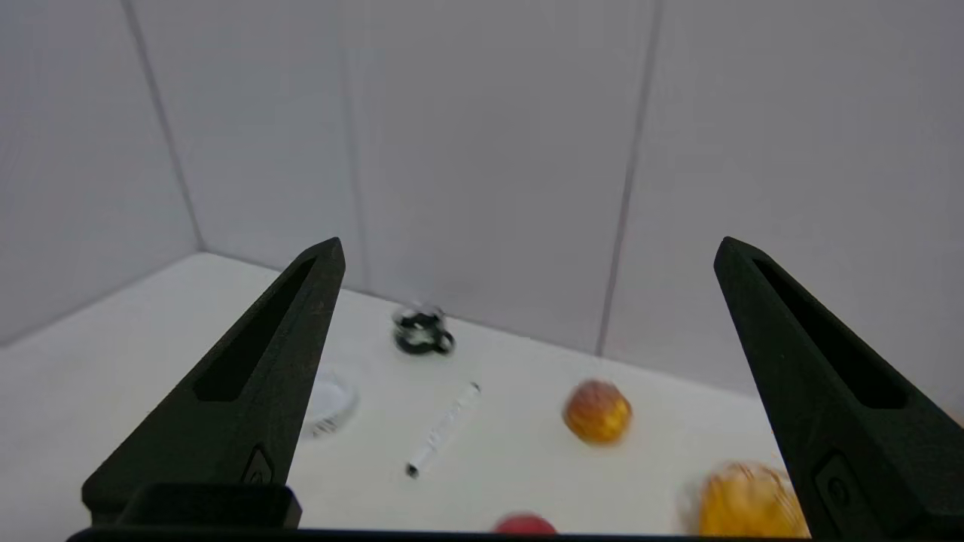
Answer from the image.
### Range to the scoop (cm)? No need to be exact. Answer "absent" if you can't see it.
absent

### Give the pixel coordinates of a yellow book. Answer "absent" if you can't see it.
absent

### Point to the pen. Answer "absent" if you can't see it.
[443, 430]

